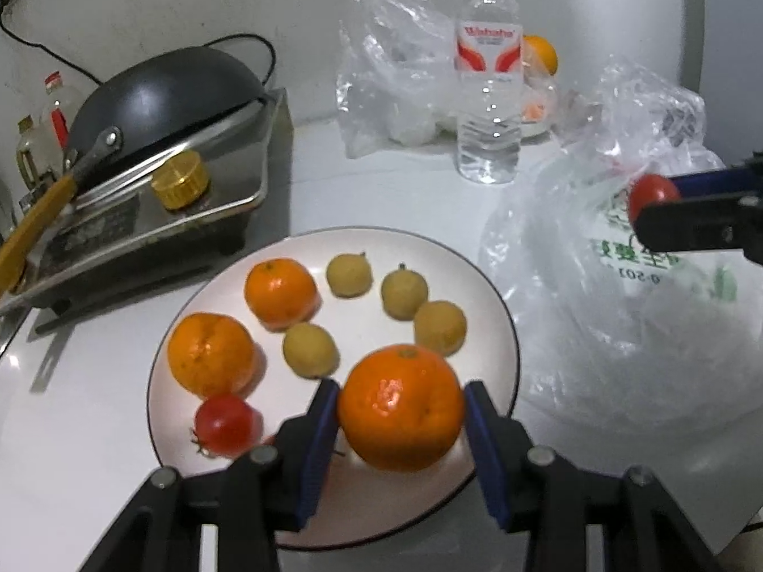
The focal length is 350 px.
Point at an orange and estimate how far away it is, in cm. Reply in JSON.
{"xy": [400, 401], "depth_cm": 9.9}
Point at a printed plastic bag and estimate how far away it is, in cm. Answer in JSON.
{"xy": [636, 339], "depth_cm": 16.7}
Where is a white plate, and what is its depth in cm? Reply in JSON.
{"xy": [365, 503], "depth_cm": 11.0}
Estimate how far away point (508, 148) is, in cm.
29.1
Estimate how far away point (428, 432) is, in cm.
9.8
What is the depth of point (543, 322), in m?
0.178
